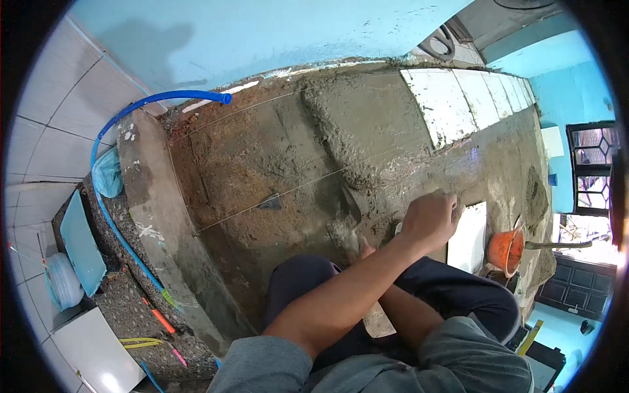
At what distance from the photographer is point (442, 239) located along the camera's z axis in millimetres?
270

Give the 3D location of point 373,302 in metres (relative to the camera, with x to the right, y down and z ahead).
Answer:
(0.086, 0.156, 0.267)

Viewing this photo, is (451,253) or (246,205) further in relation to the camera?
(451,253)

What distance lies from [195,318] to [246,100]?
25.26 inches

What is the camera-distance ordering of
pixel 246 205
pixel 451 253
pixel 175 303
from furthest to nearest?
pixel 451 253
pixel 246 205
pixel 175 303

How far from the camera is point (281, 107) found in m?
0.59

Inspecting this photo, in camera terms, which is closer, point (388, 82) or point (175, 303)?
point (175, 303)

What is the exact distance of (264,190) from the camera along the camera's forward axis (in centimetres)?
59.0

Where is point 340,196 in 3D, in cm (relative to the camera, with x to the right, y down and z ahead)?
(7.7, -0.7, 64.0)

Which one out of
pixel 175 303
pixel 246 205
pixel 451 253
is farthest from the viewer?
pixel 451 253

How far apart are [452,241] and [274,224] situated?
0.75m

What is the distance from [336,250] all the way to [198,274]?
42.6 centimetres

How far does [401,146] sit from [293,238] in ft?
1.54

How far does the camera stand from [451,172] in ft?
2.41

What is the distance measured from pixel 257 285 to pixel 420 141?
74.8 centimetres

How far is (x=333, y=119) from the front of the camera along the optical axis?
58.0cm

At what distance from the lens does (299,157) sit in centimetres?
61.1

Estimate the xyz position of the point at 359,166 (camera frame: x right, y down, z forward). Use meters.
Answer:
(0.133, -0.097, 0.603)

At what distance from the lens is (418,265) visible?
0.56 meters

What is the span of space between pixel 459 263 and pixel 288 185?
83.9 cm

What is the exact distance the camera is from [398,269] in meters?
0.28

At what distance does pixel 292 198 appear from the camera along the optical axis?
23.97 inches

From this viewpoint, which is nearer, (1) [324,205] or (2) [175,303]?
(2) [175,303]
